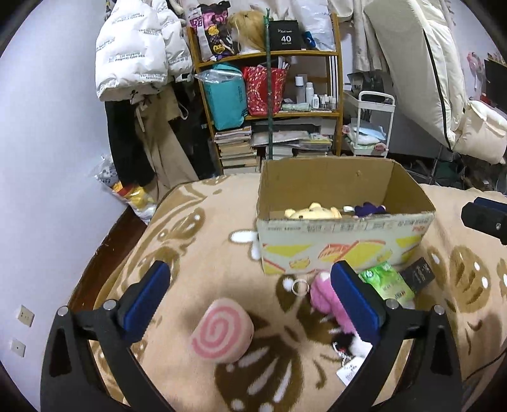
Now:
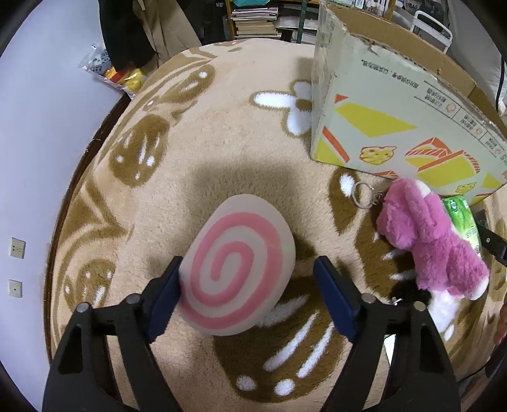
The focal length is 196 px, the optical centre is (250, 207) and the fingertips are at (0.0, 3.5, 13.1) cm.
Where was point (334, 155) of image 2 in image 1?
[276, 269]
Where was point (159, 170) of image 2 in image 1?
[176, 285]
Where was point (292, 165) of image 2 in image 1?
[253, 278]
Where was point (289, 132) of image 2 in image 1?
[252, 259]
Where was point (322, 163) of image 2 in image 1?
[271, 274]
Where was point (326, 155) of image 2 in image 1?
[272, 270]
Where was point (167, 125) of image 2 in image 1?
[177, 255]
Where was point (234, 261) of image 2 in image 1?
[220, 328]
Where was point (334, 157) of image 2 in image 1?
[276, 270]
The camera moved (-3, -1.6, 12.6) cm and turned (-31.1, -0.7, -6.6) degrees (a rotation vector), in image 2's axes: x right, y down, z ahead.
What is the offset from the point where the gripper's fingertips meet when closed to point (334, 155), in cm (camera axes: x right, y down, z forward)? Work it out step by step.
Match in image 1: (276, 269)
Lens distortion: too large to triangulate
Estimated depth ≈ 13.9 cm
Right of the camera ≈ 6.5 cm
Down from the camera ≈ -4.0 cm
From the fingertips = (right, down, depth) - fingertips = (6.5, -4.0, 13.9) - (0.0, 3.5, 13.1) = (6.5, -7.5, 0.8) cm
Would the fingertips close on that exact spot? no
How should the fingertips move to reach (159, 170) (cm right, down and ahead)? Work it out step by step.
Match in image 1: (176, 285)
Lens distortion: too large to triangulate
Estimated depth ≈ 18.0 cm
Right of the camera ≈ -9.2 cm
Down from the camera ≈ -3.6 cm
From the fingertips = (right, down, depth) - fingertips = (-9.2, -3.6, 18.0) - (0.0, 3.5, 13.1) = (-9.2, -7.1, 4.9) cm
Would the fingertips close on that exact spot? no
